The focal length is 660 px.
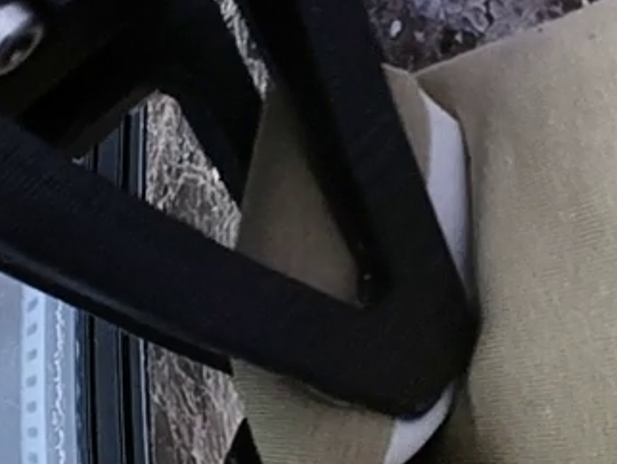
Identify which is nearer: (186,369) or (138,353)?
(186,369)

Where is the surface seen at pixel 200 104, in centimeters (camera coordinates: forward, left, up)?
(10.6, 1.8, 2.1)

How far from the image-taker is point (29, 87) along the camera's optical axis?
0.062 metres

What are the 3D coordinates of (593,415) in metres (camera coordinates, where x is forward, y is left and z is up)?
(0.074, -0.034, -0.023)

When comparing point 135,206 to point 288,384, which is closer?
point 135,206

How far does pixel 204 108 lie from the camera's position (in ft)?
0.346

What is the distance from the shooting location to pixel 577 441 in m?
0.075

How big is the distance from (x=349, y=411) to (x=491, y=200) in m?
0.035

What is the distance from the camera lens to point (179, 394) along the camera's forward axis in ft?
0.534

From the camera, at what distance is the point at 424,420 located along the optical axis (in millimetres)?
86

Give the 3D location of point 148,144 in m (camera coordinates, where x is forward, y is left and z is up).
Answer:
(0.198, 0.050, 0.026)

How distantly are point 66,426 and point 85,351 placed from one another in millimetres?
32

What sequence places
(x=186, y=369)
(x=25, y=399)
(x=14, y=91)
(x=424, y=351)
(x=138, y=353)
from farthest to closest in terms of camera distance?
(x=25, y=399) → (x=138, y=353) → (x=186, y=369) → (x=424, y=351) → (x=14, y=91)

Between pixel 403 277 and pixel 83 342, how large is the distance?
17.1 centimetres

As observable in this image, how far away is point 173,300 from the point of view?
0.064m

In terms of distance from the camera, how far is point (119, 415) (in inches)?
7.49

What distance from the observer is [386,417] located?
8.2 centimetres

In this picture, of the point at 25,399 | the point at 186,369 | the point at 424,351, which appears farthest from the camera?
the point at 25,399

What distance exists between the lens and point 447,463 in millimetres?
90

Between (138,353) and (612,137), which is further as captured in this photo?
(138,353)

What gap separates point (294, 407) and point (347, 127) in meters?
0.036

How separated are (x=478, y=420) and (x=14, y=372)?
0.839ft

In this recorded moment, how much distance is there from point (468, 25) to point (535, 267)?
43 millimetres
